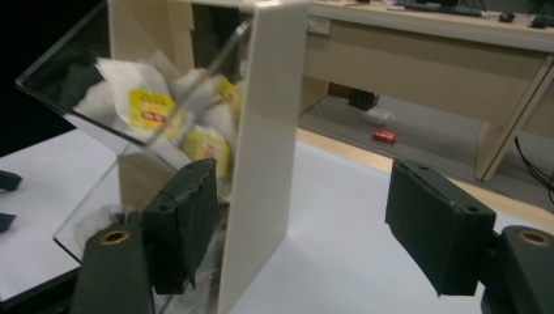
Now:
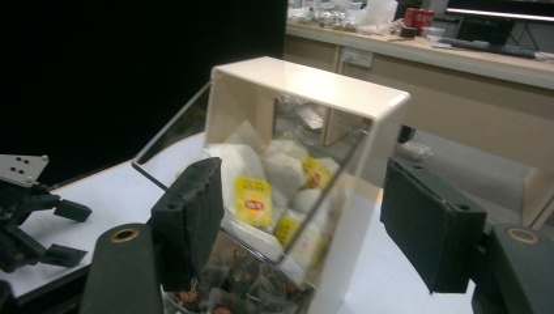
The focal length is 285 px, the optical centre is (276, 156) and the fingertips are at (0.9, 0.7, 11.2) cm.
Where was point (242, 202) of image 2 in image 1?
[138, 112]
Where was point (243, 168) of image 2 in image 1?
[141, 82]
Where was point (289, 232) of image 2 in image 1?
[197, 146]
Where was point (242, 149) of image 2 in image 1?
[143, 68]
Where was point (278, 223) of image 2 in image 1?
[185, 137]
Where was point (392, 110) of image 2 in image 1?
[281, 6]
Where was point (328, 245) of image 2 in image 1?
[234, 153]
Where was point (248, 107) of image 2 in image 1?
[162, 38]
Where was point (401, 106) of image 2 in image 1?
[295, 6]
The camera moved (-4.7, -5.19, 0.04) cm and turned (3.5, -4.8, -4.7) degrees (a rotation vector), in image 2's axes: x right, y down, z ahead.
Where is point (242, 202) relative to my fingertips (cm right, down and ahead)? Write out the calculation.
In image 1: (138, 112)
Lens distortion: small
Corrected for the turn = (138, 112) rotated by (-3.5, 4.8, 4.7) degrees = (171, 121)
Parallax in y = 121 − 202 = -81 px
Pixels from centre = 121 − 156 = -35 px
Depth = (focal length × move down − pixels from centre × move ahead) / parallax = (285 × (-5.19) − (-35) × 0.04) / (-81) = (-1479.15 − (-1.4)) / (-81) = -1477.75 / (-81) = 18.2 cm
Right of the camera = (x − centre x) × depth / focal length = (242 − 276) × 18.2 / 285 = -2.2 cm
Down from the camera = (y − centre y) × depth / focal length = (202 − 156) × 18.2 / 285 = 2.9 cm
Offset = (right, down, depth) − fingertips = (-2.2, 2.9, 18.2) − (0.9, 0.7, 11.2) = (-3.1, 2.2, 7.0) cm
Would the fingertips close on that exact spot? no
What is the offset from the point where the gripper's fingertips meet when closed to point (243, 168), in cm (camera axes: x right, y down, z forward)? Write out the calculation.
In image 1: (141, 82)
Lens distortion: small
Corrected for the turn = (141, 82) rotated by (-3.5, 4.8, 4.7) degrees = (176, 93)
Parallax in y = 93 − 168 = -75 px
Pixels from centre = 93 − 156 = -63 px
Depth = (focal length × move down − pixels from centre × move ahead) / parallax = (285 × (-5.19) − (-63) × 0.04) / (-75) = (-1479.15 − (-2.52)) / (-75) = -1476.63 / (-75) = 19.7 cm
Right of the camera = (x − centre x) × depth / focal length = (243 − 276) × 19.7 / 285 = -2.3 cm
Down from the camera = (y − centre y) × depth / focal length = (168 − 156) × 19.7 / 285 = 0.8 cm
Offset = (right, down, depth) − fingertips = (-2.3, 0.8, 19.7) − (0.9, 0.7, 11.2) = (-3.2, 0.1, 8.5) cm
Would the fingertips close on that exact spot? no
